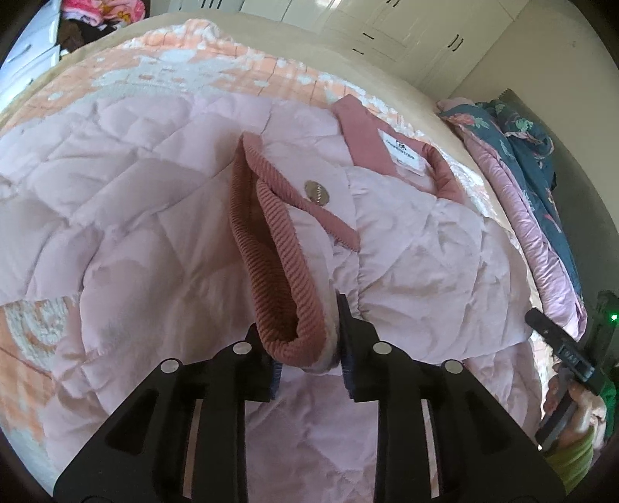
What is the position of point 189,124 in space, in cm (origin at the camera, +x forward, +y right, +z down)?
(14.8, -9.2, -9.3)

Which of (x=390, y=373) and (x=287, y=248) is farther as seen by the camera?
(x=287, y=248)

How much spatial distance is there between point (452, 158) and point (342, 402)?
26.86 inches

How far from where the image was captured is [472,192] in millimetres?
467

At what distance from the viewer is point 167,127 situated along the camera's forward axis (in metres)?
0.136

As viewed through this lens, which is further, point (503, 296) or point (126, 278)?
point (503, 296)

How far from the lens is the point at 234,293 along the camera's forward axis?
4.44 inches

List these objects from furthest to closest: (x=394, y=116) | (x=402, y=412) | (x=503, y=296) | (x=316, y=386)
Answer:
(x=394, y=116) > (x=503, y=296) > (x=316, y=386) > (x=402, y=412)

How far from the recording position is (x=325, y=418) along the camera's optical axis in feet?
0.325

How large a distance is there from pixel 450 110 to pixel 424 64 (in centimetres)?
150.8

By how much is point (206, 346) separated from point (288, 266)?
5.5 centimetres

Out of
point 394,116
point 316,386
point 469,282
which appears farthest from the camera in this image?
point 394,116

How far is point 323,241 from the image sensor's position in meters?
0.104

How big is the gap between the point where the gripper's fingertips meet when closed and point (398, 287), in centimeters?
5.7

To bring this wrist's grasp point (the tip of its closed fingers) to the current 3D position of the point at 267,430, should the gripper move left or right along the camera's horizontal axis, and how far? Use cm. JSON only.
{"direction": "left", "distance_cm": 1.9}

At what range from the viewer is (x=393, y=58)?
1718 mm

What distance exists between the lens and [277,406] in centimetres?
9.4

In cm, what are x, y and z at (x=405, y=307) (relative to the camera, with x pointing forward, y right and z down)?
(13.4, 5.9, 3.7)

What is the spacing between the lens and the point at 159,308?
0.090 metres

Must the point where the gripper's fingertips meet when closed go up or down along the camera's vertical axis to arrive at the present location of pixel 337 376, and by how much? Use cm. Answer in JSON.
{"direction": "down", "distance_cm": 3.5}

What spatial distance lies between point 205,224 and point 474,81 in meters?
3.002

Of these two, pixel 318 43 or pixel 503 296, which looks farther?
pixel 318 43

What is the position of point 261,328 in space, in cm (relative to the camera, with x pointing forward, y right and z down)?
(8.1, -1.7, 2.9)

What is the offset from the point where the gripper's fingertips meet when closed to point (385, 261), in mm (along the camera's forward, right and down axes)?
(13, 48, -26)

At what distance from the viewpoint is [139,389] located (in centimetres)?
5.0

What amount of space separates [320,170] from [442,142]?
700mm

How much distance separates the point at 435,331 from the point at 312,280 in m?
0.105
